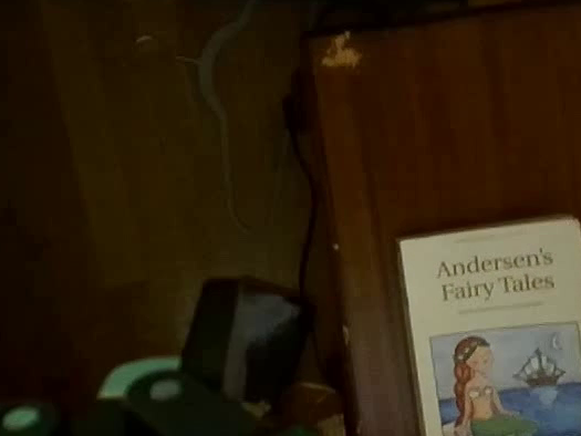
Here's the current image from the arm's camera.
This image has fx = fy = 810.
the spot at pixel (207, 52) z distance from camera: 1.09 m.
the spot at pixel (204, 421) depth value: 0.11 m.
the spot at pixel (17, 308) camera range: 1.11 m.
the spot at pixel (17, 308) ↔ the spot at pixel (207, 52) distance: 0.43 m.
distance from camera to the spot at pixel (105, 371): 1.12 m.
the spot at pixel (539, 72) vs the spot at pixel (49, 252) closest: The spot at pixel (539, 72).
